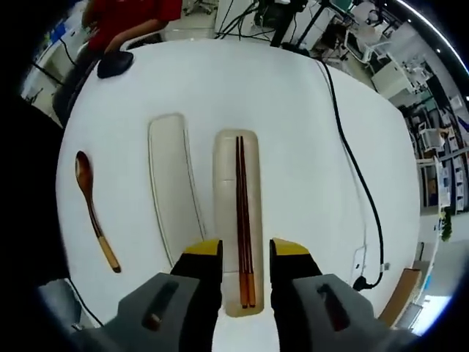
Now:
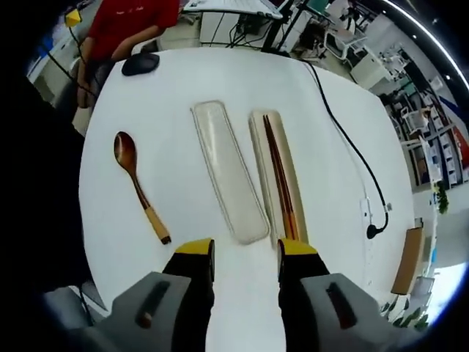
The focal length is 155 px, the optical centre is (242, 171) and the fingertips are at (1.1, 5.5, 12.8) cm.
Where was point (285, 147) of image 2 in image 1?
[256, 178]
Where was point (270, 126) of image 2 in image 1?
[242, 151]
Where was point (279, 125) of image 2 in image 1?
[254, 151]
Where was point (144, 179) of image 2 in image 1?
[97, 206]
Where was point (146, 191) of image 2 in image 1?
[99, 219]
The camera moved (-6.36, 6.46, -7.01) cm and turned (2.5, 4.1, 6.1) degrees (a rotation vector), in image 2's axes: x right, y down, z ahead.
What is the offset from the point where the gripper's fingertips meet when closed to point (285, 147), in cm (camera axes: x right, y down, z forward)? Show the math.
In image 1: (256, 178)
Lens distortion: small
Corrected for the turn = (256, 178) rotated by (-2.5, -4.1, -6.1) degrees = (246, 184)
Disparity in x = 246 - 285 = -39 px
Pixels from centre = 246 - 242 = 4 px
Depth = (focal length * move right - pixels from centre * move ahead) / disparity = (155 * (-6.36) - 4 * (-7.01)) / (-39) = (-985.8 - (-28.04)) / (-39) = -957.76 / (-39) = 24.6 cm
Right of the camera ~ 7.1 cm
Down from the camera ~ -4.1 cm
Offset = (right, down, depth) - fingertips = (7.1, -4.1, 24.6) - (1.1, 5.5, 12.8) = (6.0, -9.6, 11.8) cm
Would the fingertips close on that exact spot? no
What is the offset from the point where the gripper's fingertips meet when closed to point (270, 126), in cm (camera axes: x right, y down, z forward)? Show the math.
In image 1: (242, 151)
Lens distortion: small
Corrected for the turn = (242, 151) rotated by (-2.5, -4.1, -6.1) degrees = (229, 158)
Disparity in x = 229 - 270 = -41 px
Pixels from centre = 229 - 242 = -13 px
Depth = (focal length * move right - pixels from centre * move ahead) / disparity = (155 * (-6.36) - (-13) * (-7.01)) / (-41) = (-985.8 - 91.13) / (-41) = -1076.93 / (-41) = 26.3 cm
Right of the camera ~ 4.9 cm
Down from the camera ~ -8.0 cm
Offset = (right, down, depth) - fingertips = (4.9, -8.0, 26.3) - (1.1, 5.5, 12.8) = (3.8, -13.5, 13.5) cm
Would the fingertips close on that exact spot? no
